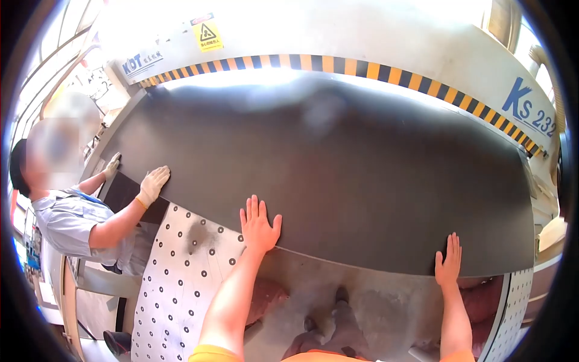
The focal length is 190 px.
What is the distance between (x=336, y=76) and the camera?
726mm

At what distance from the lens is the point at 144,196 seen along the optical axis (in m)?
0.587

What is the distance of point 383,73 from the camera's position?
2.100 feet

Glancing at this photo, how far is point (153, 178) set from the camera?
0.607m

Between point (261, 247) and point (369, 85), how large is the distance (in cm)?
74.2

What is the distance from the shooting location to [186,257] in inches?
19.73

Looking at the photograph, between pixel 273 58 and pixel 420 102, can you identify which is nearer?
pixel 420 102

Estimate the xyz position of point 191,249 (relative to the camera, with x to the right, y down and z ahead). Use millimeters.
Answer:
(-329, 244, 514)

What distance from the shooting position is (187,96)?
98.9 centimetres

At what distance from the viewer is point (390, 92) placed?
2.156ft

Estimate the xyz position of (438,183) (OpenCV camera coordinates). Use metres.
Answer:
(0.667, 0.036, 0.635)

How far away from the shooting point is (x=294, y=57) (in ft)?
2.374

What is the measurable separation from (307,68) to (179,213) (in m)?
0.819

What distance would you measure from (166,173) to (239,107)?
0.441 meters

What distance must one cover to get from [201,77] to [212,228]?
958mm

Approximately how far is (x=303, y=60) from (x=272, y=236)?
0.734 meters

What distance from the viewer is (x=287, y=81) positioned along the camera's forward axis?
77.0 centimetres

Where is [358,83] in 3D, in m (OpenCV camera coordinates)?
(0.293, -0.401, 0.693)

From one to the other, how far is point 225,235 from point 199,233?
0.104 m
